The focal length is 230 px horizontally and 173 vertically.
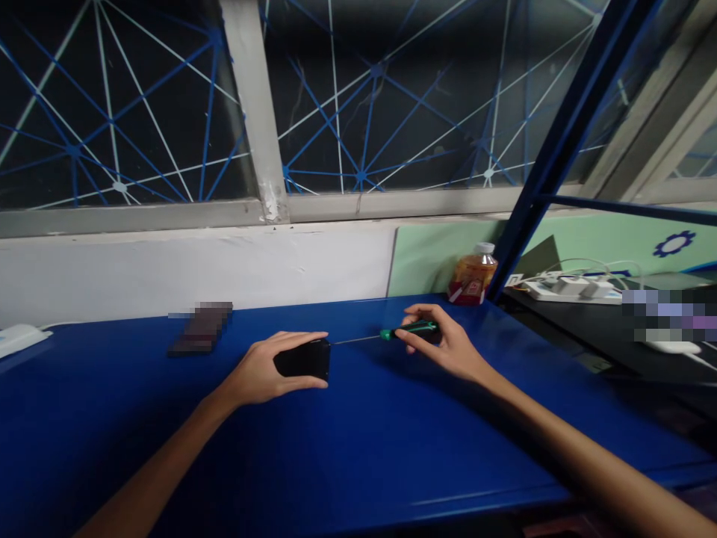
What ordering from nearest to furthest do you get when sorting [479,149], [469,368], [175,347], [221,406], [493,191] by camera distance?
[221,406] < [469,368] < [175,347] < [479,149] < [493,191]

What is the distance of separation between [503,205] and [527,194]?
17.0cm

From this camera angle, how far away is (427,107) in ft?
1.496

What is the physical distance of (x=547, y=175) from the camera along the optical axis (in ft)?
1.447

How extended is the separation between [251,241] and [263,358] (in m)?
0.276

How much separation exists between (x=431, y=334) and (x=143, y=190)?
59.9cm

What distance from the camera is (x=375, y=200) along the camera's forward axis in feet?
1.774

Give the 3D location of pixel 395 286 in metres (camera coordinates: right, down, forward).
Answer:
(0.084, 0.055, 0.580)

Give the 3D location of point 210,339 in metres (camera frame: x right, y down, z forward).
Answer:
(-0.277, 0.172, 0.396)

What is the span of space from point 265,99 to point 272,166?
0.121 meters

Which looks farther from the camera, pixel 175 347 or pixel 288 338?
pixel 175 347

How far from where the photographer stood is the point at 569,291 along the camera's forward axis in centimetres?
58.2

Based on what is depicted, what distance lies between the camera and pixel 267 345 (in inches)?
10.69

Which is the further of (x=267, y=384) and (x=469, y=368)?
(x=469, y=368)

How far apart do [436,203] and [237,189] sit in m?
0.456

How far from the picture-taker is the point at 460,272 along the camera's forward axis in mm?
521

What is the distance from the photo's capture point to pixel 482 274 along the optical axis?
0.499 meters

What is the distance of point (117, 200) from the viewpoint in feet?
1.237

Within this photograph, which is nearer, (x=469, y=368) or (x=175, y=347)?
(x=469, y=368)

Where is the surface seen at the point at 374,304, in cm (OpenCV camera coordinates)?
(3.6, 11.6, 59.5)

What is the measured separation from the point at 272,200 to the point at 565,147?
0.507 meters

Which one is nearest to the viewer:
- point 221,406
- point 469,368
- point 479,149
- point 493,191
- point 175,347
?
point 221,406

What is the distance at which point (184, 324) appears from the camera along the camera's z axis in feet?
1.292
